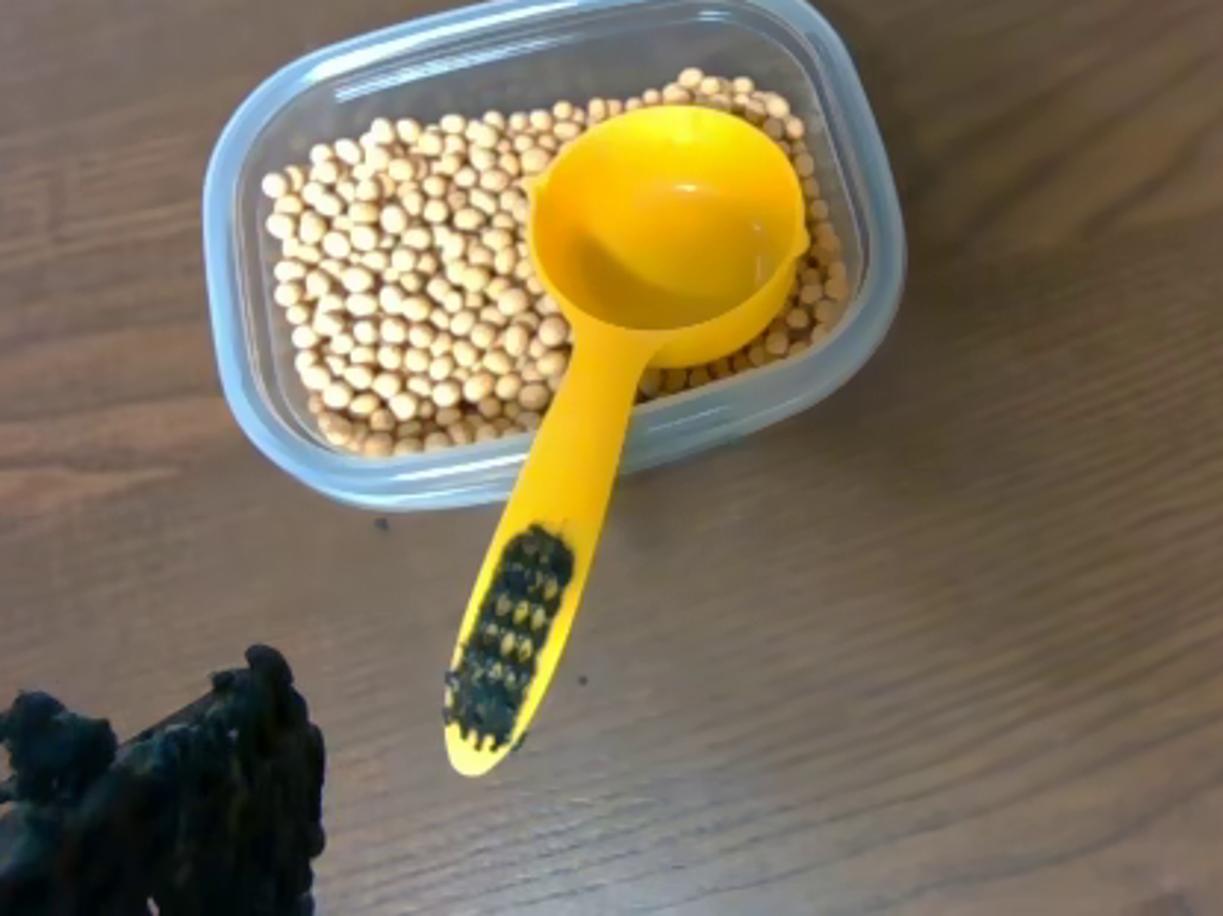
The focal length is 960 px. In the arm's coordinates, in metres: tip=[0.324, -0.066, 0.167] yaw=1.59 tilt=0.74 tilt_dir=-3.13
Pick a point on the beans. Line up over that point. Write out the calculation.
Beans: pixel (399, 298)
Going straight down, the gripper lands at: (755, 707)
Gap right in the picture ≈ -0.088 m
Gap up in the picture ≈ 0.097 m
Picture right, in the arm's axes = (cos(yaw), sin(yaw)) = (cos(1.59), sin(1.59)) = (-0.019, 1.000)
Picture up, in the arm's axes = (-sin(yaw), cos(yaw)) = (-1.000, -0.019)
Move = gap right × picture right + gap up × picture up = -0.088 × (-0.019, 1.000) + 0.097 × (-1.000, -0.019) = (-0.095, -0.090) m
Goal = tip + move = (0.324, -0.066) + (-0.095, -0.090) = (0.229, -0.156) m
Distance to move = √((-0.095)² + (-0.090)²) = 0.131 m
Lined up before moving (within 0.02 m)? 0.131 ≥ 0.02, so no
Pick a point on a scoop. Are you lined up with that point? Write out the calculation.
Scoop: pixel (635, 298)
Going straight down, the gripper lands at: (755, 707)
Gap right in the picture ≈ -0.029 m
Gap up in the picture ≈ 0.096 m
Picture right, in the arm's axes = (cos(yaw), sin(yaw)) = (cos(1.59), sin(1.59)) = (-0.019, 1.000)
Picture up, in the arm's axes = (-sin(yaw), cos(yaw)) = (-1.000, -0.019)
Move = gap right × picture right + gap up × picture up = -0.029 × (-0.019, 1.000) + 0.096 × (-1.000, -0.019) = (-0.095, -0.031) m
Goal = tip + move = (0.324, -0.066) + (-0.095, -0.031) = (0.229, -0.097) m
Distance to move = √((-0.095)² + (-0.031)²) = 0.100 m
Lined up (within 0.02 m)? 0.100 ≥ 0.02, so no
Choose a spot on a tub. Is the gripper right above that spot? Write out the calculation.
Tub: pixel (856, 184)
Going straight down, the gripper lands at: (755, 707)
Gap right in the picture ≈ 0.023 m
Gap up in the picture ≈ 0.120 m
Picture right, in the arm's axes = (cos(yaw), sin(yaw)) = (cos(1.59), sin(1.59)) = (-0.019, 1.000)
Picture up, in the arm's axes = (-sin(yaw), cos(yaw)) = (-1.000, -0.019)
Move = gap right × picture right + gap up × picture up = 0.023 × (-0.019, 1.000) + 0.120 × (-1.000, -0.019) = (-0.120, 0.021) m
Goal = tip + move = (0.324, -0.066) + (-0.120, 0.021) = (0.204, -0.045) m
Distance to move = √((-0.120)² + 0.021²) = 0.122 m
Lined up (within 0.02 m)? 0.122 ≥ 0.02, so no
